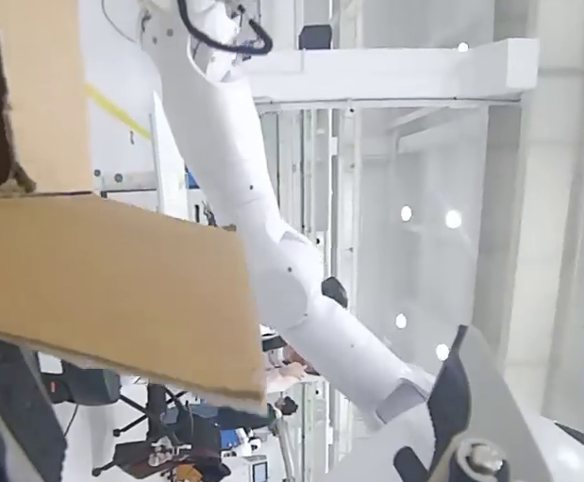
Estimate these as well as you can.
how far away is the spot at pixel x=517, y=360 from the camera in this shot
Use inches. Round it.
212 inches
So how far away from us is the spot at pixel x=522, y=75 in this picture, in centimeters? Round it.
496 centimeters
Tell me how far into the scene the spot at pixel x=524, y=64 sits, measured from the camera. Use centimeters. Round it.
493 centimeters
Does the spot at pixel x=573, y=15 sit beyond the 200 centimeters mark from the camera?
Yes
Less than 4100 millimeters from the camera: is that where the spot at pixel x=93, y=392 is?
Yes
